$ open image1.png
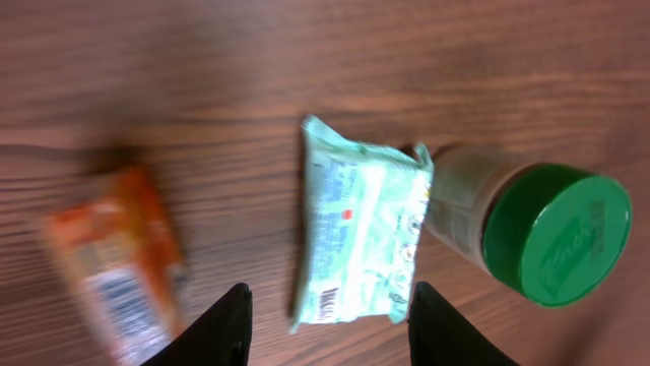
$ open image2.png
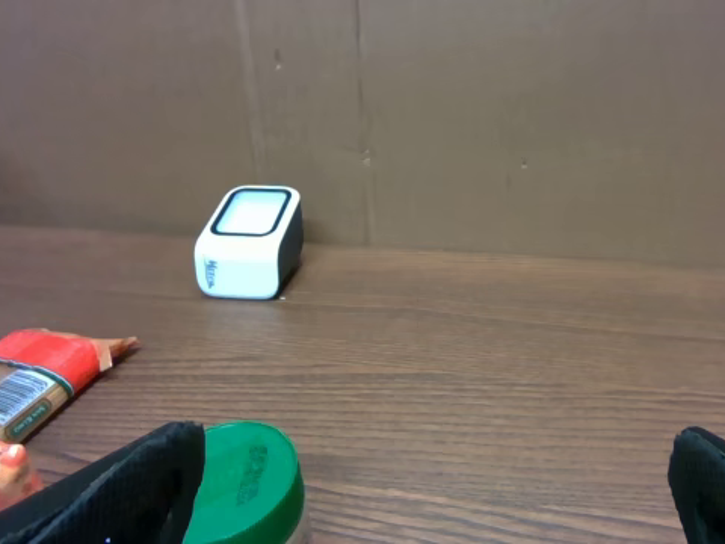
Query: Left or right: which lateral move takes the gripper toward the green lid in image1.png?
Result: right
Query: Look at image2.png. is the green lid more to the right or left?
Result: left
